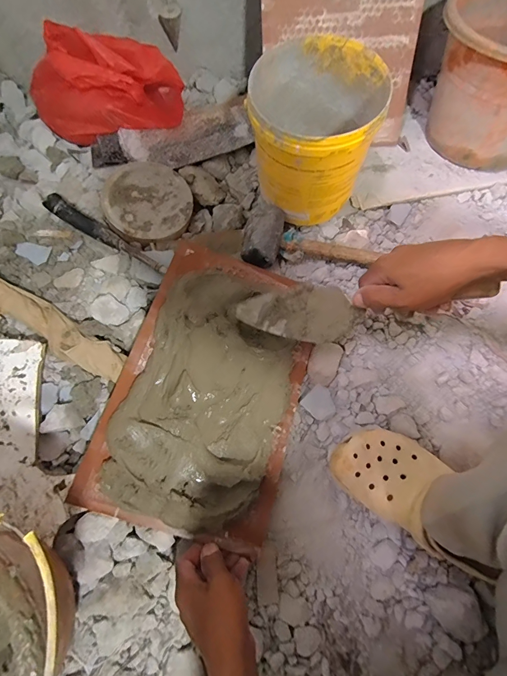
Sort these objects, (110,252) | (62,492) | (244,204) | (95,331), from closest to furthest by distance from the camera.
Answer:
1. (62,492)
2. (95,331)
3. (110,252)
4. (244,204)

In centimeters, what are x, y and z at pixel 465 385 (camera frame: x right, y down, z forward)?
(33.0, 7.4, 54.5)

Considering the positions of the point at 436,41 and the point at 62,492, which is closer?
the point at 62,492

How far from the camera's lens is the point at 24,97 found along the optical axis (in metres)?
0.735

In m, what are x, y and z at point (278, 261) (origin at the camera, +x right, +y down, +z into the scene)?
(0.044, -0.135, 0.620)

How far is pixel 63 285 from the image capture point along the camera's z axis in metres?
0.564

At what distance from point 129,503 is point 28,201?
0.557 m

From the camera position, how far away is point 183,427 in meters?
0.464

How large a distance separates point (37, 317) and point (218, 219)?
1.119ft

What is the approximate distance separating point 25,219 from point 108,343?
1.010 feet

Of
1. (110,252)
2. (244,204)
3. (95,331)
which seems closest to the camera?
(95,331)

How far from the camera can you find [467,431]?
1.721ft

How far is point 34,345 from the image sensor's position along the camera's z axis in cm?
48.6

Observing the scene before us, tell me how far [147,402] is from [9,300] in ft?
0.840

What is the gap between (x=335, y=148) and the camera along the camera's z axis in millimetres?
449

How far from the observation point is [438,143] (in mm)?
666

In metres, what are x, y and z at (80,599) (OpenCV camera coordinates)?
(-0.215, 0.326, 0.438)

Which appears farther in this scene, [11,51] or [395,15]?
[11,51]

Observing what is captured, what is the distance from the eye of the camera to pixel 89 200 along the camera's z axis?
0.644 m

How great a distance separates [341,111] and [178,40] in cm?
37.5

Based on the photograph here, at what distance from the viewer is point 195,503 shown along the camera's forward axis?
1.447 feet

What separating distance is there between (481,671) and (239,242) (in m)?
0.684

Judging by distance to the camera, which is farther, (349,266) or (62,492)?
(349,266)
